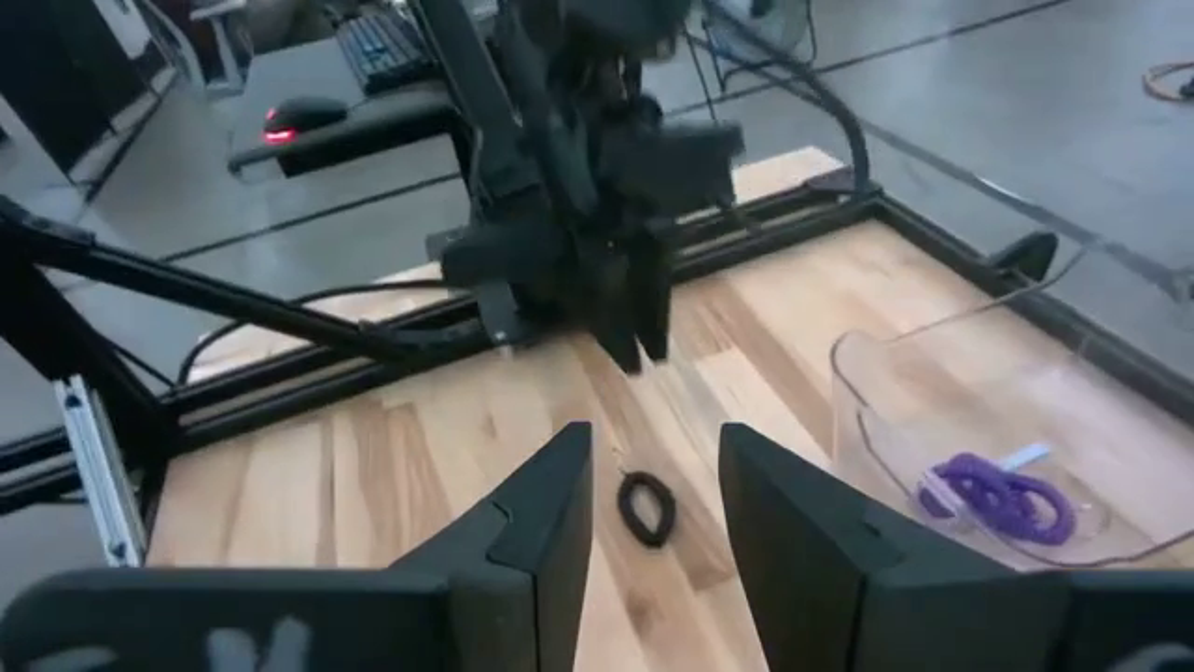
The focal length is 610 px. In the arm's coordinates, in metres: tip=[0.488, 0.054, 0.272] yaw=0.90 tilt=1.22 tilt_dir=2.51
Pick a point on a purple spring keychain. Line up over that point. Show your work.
Purple spring keychain: pixel (997, 491)
Going straight down, the gripper lands: below the image
Error right in the image: about 0.207 m
Error up in the image: about 0.151 m
Image right, in the arm's axes = (cos(yaw), sin(yaw)) = (cos(0.90), sin(0.90)) = (0.622, 0.783)
Image up, in the arm's axes = (-sin(yaw), cos(yaw)) = (-0.783, 0.622)
Move = error right * image right + error up * image up = 0.207 * (0.622, 0.783) + 0.151 * (-0.783, 0.622) = (0.011, 0.256) m
Goal = tip + move = (0.488, 0.054) + (0.011, 0.256) = (0.499, 0.310) m
Distance to move = sqrt(0.011^2 + 0.256^2) = 0.256 m
Lined up to begin with (within 0.02 m)? 0.256 >= 0.02, so no
